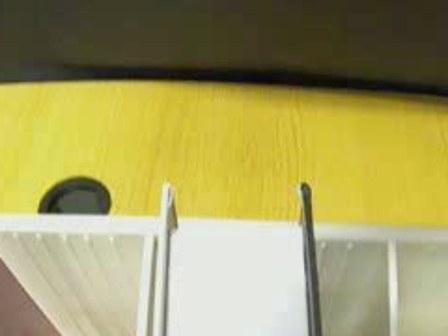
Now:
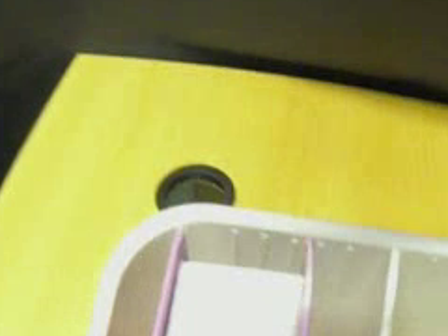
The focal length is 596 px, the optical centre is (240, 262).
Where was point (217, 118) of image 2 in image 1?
[96, 130]
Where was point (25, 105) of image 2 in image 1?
out of view
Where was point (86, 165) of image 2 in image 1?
out of view
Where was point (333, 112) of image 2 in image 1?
[204, 111]
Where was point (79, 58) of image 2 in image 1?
out of view
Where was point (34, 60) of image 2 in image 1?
out of view
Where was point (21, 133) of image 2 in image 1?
out of view
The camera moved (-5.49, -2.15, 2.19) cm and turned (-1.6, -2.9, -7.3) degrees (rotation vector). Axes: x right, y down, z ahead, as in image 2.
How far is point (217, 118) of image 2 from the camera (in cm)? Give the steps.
Match in image 1: (96, 130)
Lens distortion: too large to triangulate
Estimated depth ~ 41.0 cm
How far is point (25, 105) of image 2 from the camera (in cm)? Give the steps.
Match in image 1: out of view, so can't triangulate
Estimated depth ~ 42.9 cm
